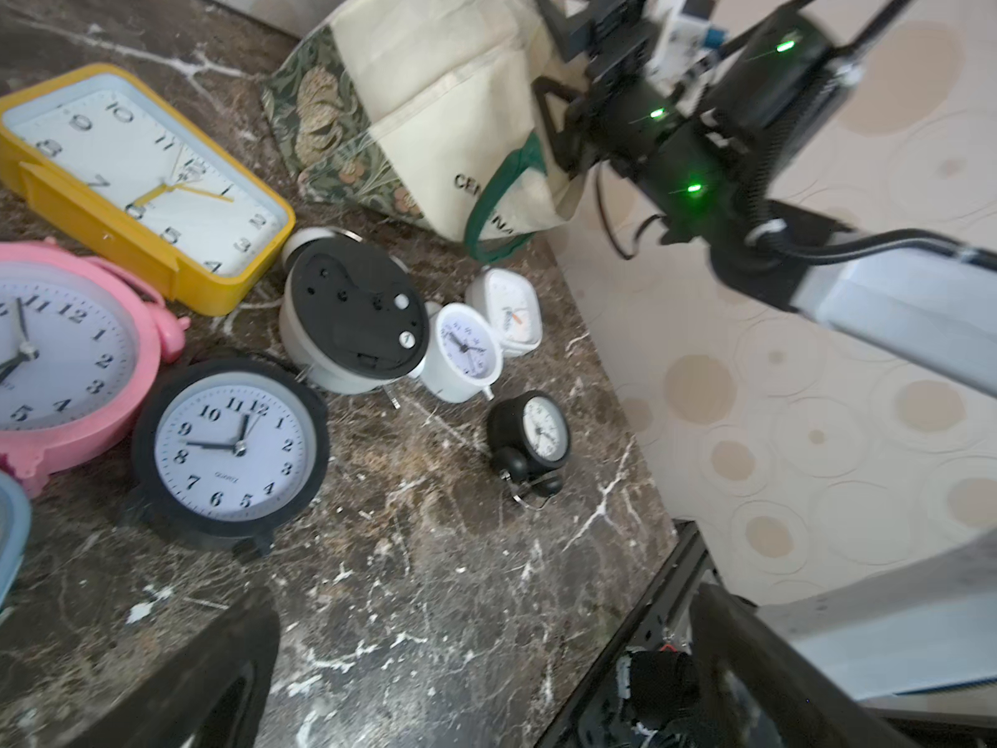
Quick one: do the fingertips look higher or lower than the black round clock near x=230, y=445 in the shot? lower
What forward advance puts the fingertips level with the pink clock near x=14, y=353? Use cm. 13 centimetres
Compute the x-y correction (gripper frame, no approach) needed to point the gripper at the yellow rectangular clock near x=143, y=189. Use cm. left by 22 centimetres, up by 7 centimetres
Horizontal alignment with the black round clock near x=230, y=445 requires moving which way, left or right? left
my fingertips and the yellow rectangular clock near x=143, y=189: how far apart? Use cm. 33 centimetres
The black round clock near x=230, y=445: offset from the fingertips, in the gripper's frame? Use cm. left by 15 centimetres, down by 6 centimetres, forward by 14 centimetres
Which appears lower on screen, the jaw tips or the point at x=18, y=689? the point at x=18, y=689
